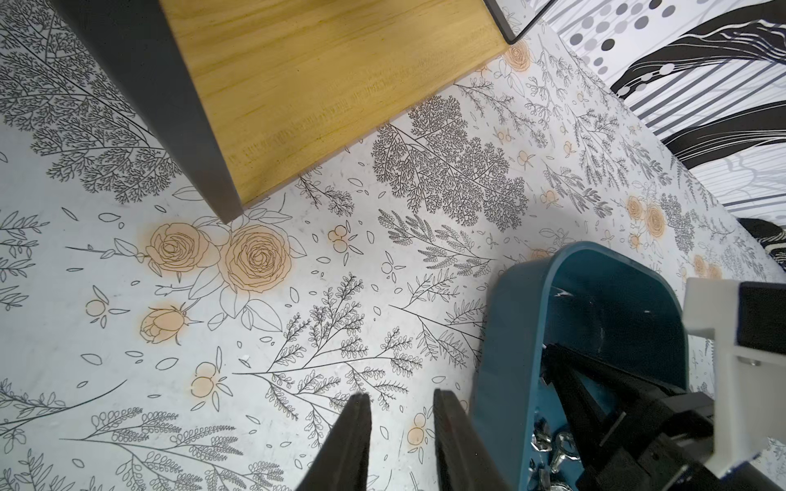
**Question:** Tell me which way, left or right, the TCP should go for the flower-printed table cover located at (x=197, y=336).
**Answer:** left

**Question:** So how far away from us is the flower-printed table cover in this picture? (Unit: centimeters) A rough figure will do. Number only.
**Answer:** 15

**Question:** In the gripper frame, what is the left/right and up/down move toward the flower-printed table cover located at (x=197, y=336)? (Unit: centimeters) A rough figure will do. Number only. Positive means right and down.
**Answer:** (-11, 2)

